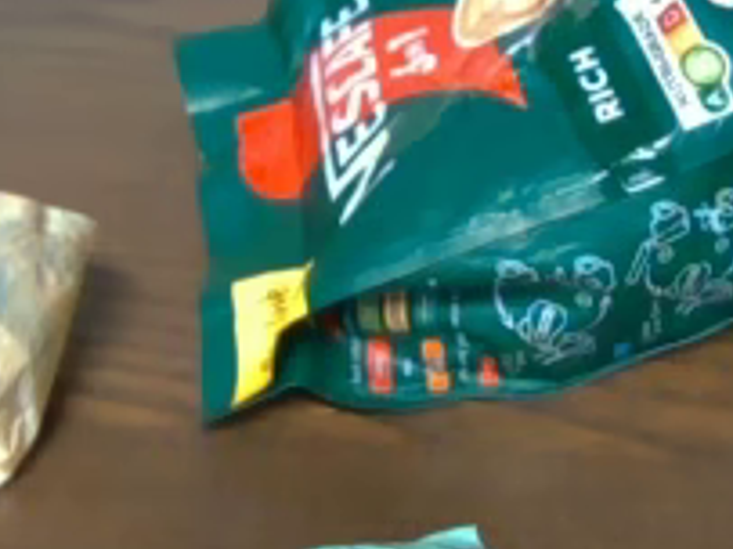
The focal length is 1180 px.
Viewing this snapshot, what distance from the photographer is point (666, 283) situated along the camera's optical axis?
1.051 feet

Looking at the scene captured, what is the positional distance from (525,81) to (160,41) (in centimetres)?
25.0

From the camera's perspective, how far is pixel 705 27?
305 mm

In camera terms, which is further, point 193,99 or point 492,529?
point 193,99

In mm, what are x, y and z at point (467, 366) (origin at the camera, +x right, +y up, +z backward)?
(29, -26, -331)

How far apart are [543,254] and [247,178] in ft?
0.443

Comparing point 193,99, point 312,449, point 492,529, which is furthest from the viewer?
point 193,99

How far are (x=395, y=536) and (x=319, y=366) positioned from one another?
0.176ft

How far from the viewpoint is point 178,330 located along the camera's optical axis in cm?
37.3

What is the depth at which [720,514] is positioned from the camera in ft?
0.996

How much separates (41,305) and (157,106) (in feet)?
0.553

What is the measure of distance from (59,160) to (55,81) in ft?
0.204

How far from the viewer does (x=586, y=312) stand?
321 mm

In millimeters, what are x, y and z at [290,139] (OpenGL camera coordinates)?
(-25, 47, -412)

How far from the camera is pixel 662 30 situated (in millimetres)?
308

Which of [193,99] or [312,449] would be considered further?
[193,99]

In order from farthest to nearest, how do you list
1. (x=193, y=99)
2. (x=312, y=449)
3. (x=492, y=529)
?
(x=193, y=99) → (x=312, y=449) → (x=492, y=529)

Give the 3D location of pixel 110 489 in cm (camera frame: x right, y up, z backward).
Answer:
(-6.7, -5.7, -32.4)

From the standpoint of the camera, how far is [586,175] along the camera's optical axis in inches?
11.89

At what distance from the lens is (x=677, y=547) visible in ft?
0.971

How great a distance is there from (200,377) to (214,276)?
0.034 m

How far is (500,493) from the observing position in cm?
31.4
